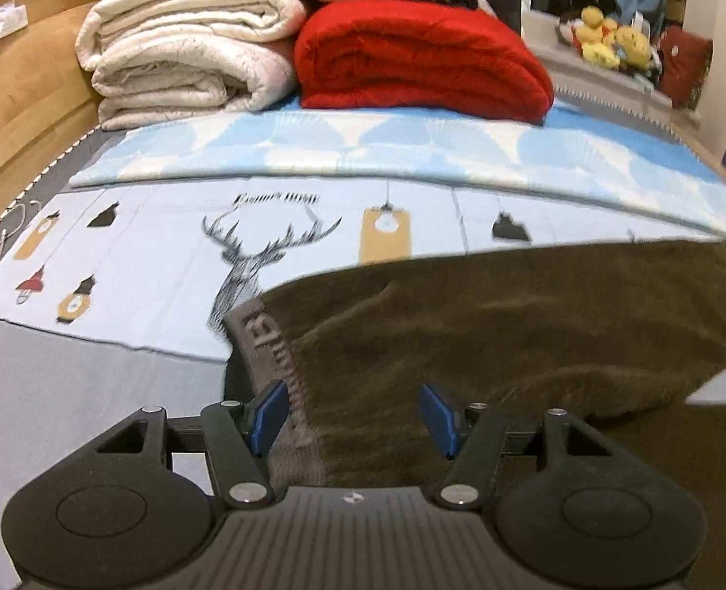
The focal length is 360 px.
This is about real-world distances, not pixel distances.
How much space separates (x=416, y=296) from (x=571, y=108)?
0.916 meters

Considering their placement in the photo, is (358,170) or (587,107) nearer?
(358,170)

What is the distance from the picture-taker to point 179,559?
0.039m

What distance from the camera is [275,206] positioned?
472 millimetres

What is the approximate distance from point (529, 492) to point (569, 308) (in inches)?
13.77

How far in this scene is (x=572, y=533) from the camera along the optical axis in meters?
0.044

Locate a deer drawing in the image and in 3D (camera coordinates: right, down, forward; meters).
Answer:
[265,253], at (-0.115, -0.049, 0.411)

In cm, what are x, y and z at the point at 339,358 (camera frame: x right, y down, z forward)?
(-2.0, 5.3, 29.7)

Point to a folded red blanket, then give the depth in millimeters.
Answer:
[414,55], 596 millimeters

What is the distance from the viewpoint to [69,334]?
0.322 meters

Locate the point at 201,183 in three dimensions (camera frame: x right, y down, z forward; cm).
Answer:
(-25.9, -18.0, 51.9)

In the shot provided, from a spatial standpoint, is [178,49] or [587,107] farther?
[587,107]

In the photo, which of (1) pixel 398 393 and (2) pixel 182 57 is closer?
(1) pixel 398 393

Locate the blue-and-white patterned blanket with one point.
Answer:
(414, 147)

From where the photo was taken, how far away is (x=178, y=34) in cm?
56.0

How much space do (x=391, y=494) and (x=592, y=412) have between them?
284mm

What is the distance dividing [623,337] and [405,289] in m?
0.255

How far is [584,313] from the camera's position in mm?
343

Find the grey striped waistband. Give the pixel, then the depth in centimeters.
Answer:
(274,360), 28.9 centimeters

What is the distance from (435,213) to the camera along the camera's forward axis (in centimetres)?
47.0

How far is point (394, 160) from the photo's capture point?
550 mm
